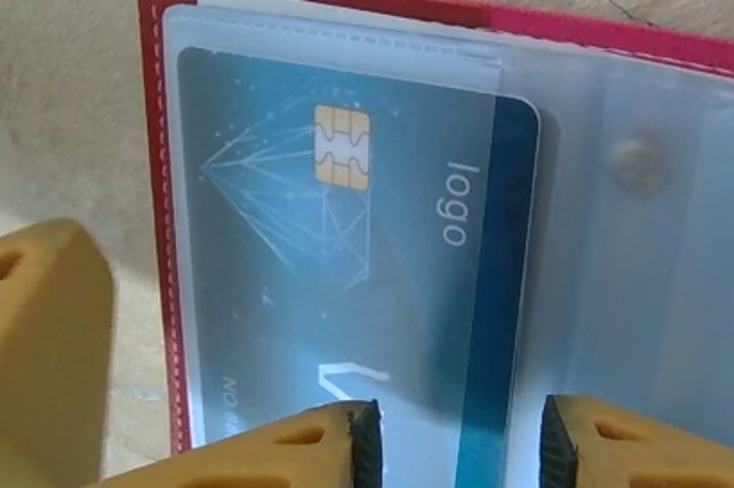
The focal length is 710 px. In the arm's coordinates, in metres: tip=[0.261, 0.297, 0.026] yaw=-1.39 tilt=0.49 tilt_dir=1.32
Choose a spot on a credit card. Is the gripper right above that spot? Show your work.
Credit card: at (350, 250)
Going straight down, the gripper lands at: (482, 405)
Error right in the picture ≈ -0.020 m
Error up in the picture ≈ 0.021 m
Picture right, in the arm's axes = (cos(yaw), sin(yaw)) = (cos(-1.39), sin(-1.39)) = (0.180, -0.984)
Picture up, in the arm's axes = (-sin(yaw), cos(yaw)) = (0.984, 0.180)
Move = error right · picture right + error up · picture up = -0.020 · (0.180, -0.984) + 0.021 · (0.984, 0.180) = (0.017, 0.023) m
Target = tip + move = (0.261, 0.297) + (0.017, 0.023) = (0.278, 0.320) m
Length of the move = √(0.017² + 0.023²) = 0.029 m
Lined up (within 0.02 m)? 0.029 ≥ 0.02, so no
